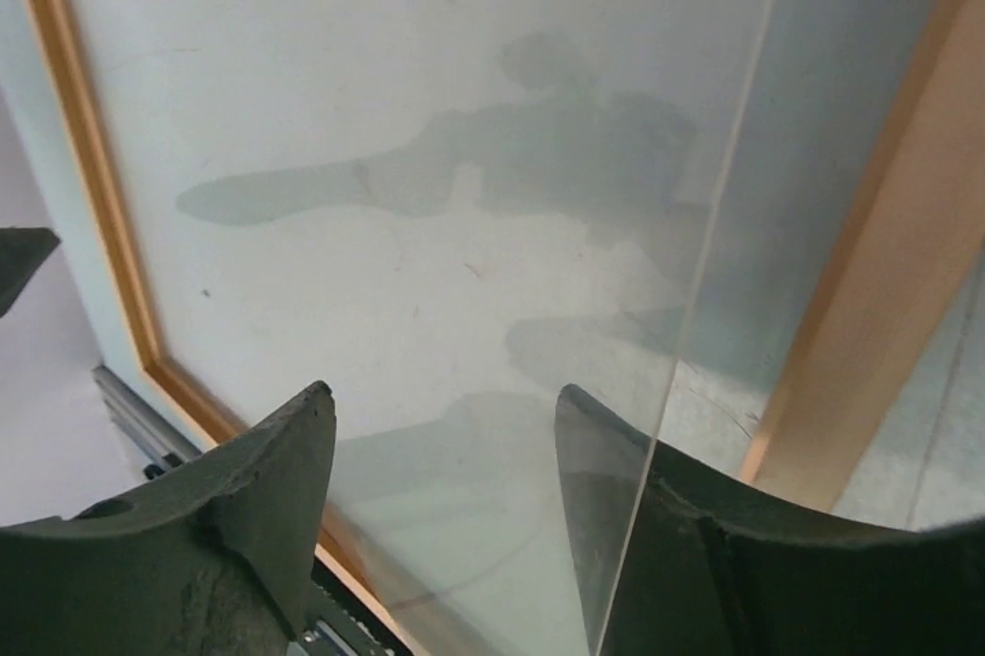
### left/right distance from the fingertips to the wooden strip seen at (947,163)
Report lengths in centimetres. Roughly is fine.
Roughly 8 centimetres right for the wooden strip seen at (947,163).

